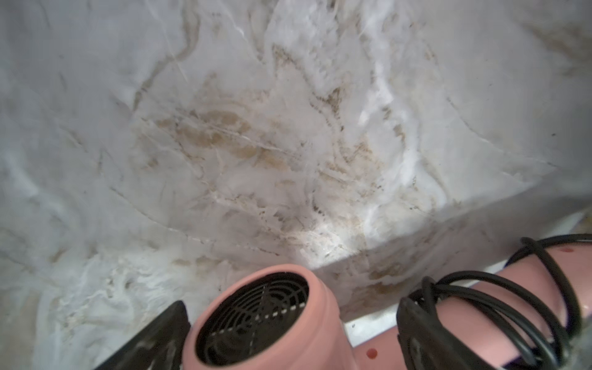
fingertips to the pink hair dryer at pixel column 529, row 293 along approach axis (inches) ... 0.5
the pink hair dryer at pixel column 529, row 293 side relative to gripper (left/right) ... right
